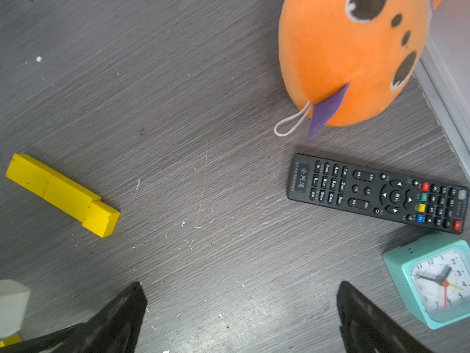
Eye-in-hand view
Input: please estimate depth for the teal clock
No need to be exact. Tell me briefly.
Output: The teal clock sits about 0.18 m away.
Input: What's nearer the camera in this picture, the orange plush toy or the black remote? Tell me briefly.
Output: the orange plush toy
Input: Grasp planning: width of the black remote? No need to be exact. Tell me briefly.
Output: 0.04 m, roughly.
